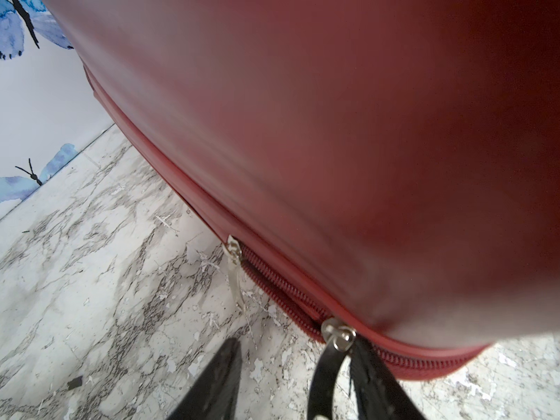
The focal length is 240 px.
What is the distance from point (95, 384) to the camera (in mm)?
227

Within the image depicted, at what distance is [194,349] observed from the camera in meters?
0.223

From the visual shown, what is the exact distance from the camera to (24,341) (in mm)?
262

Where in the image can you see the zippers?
(280, 291)

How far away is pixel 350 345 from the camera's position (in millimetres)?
85

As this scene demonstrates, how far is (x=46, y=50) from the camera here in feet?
1.203

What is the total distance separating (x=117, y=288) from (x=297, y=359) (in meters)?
0.209

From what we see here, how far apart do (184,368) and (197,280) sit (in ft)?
0.245

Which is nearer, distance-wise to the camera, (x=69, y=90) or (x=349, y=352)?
(x=349, y=352)

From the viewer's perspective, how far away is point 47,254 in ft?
1.023

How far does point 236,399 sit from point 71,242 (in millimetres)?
332

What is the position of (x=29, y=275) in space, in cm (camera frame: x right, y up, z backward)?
(-30.3, -7.4, -30.2)

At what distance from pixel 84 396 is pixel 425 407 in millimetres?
296

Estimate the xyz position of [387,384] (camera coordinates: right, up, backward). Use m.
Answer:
(0.031, -0.046, -0.065)

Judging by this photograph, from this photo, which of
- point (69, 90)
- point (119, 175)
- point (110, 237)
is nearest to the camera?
point (110, 237)

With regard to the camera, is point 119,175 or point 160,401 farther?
point 119,175

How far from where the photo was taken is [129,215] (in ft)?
1.033

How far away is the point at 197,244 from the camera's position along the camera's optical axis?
27.4 centimetres
